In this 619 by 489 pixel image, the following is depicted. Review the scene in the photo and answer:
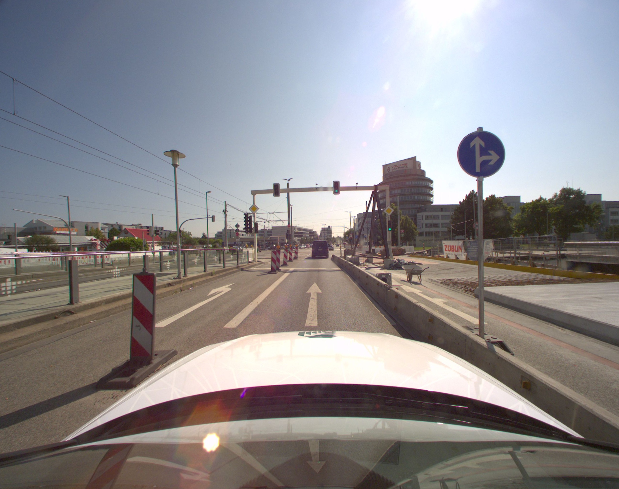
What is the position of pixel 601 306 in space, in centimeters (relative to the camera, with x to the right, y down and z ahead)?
(564, 124, 454)

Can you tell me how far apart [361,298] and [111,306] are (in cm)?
595

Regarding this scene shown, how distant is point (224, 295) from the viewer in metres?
6.93

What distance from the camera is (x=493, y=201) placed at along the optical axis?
6842 cm

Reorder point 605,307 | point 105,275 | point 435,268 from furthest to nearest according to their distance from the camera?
point 435,268, point 105,275, point 605,307

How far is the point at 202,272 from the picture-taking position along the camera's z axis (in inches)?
401

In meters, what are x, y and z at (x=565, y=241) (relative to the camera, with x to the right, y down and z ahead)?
(10.89, -0.08, 10.03)

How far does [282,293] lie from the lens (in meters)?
7.31

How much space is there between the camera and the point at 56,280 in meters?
10.1

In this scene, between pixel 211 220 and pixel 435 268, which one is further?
pixel 211 220

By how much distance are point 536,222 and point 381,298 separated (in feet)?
296

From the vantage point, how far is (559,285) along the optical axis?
6476 mm

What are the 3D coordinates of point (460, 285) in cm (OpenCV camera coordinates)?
(528, 152, 833)

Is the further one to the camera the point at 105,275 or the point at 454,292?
the point at 105,275

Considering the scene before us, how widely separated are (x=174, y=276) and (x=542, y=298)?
36.3ft

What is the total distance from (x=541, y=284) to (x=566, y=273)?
4.44 metres

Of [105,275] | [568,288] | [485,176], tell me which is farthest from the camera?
[105,275]

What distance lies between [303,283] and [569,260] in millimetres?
11397

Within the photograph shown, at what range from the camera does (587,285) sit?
6378 mm

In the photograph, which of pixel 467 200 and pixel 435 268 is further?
pixel 467 200

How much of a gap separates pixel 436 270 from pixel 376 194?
24.7ft

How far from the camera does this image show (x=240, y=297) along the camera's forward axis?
266 inches

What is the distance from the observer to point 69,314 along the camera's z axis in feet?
14.8
